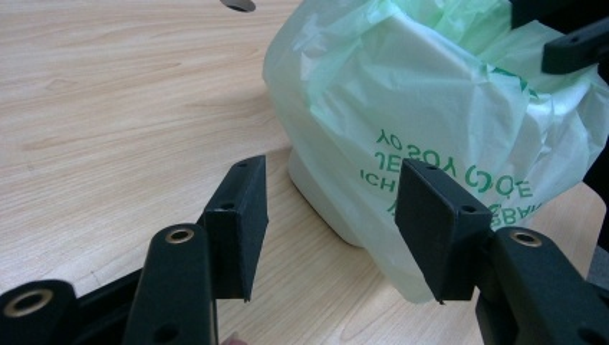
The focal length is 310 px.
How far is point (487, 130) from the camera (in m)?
0.14
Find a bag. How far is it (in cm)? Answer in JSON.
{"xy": [404, 79], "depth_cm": 14.6}
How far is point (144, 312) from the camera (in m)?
0.05
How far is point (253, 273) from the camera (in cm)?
8.8
